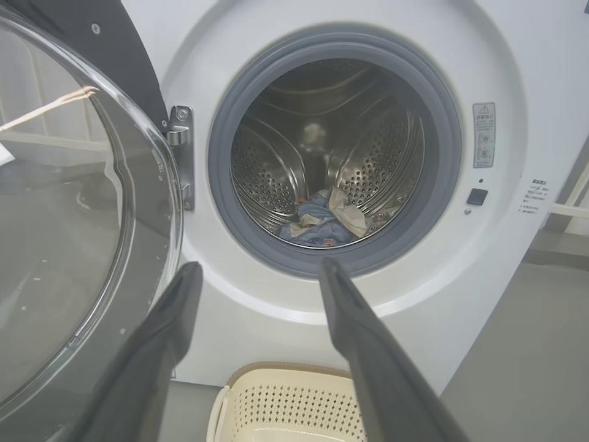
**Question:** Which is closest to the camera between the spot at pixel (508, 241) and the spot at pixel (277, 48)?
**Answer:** spot at pixel (277, 48)

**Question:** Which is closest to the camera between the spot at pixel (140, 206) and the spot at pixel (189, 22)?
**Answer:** spot at pixel (140, 206)

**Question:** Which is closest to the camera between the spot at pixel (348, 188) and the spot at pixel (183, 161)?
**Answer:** spot at pixel (183, 161)

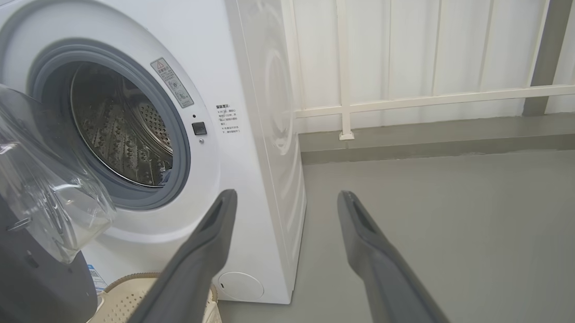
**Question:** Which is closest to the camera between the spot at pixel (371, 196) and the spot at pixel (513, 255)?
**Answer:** spot at pixel (513, 255)

